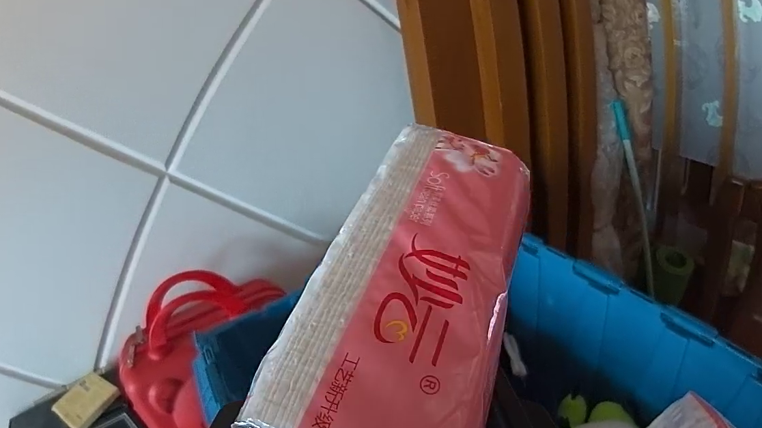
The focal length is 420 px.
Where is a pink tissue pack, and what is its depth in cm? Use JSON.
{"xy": [367, 402], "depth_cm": 7.5}
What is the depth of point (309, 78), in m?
0.66
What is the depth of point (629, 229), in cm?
117.4
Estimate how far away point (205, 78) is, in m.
0.57
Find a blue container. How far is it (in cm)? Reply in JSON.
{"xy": [595, 337], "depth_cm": 43.1}
